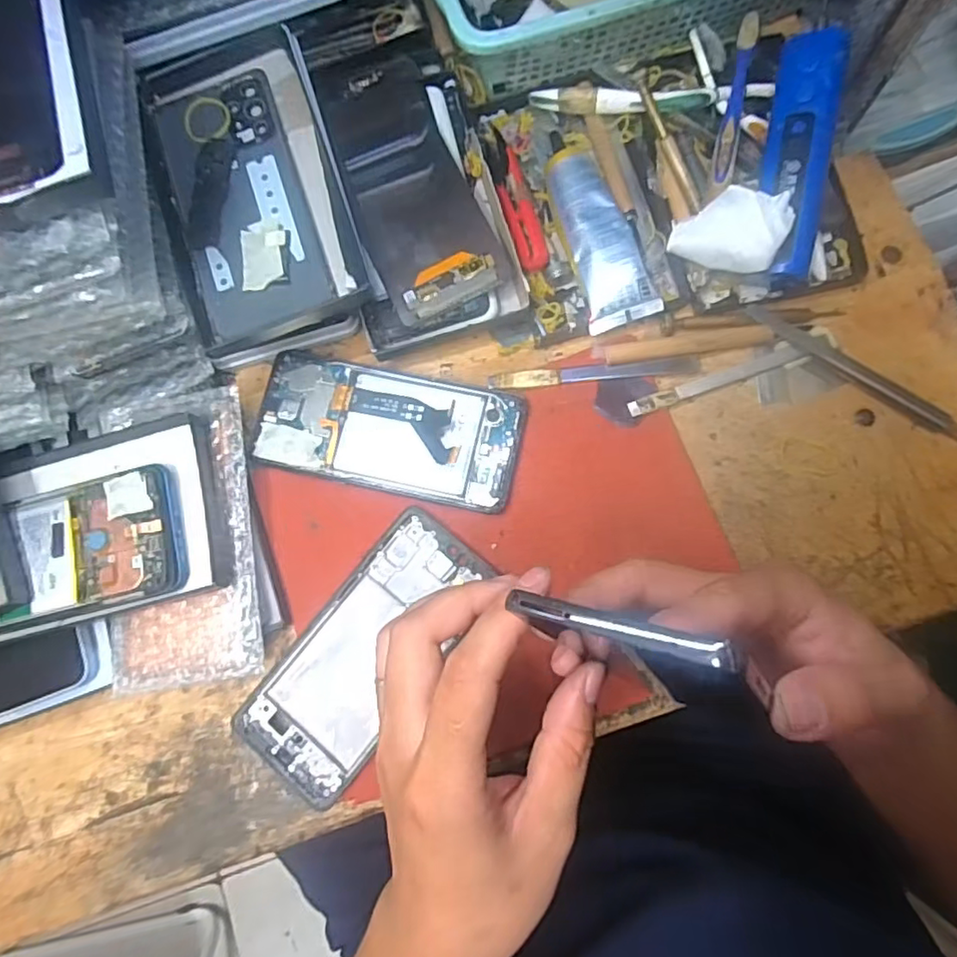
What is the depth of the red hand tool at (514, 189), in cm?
39.3
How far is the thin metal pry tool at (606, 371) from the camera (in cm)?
37.4
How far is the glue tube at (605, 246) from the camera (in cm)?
38.2
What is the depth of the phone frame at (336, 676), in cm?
35.0
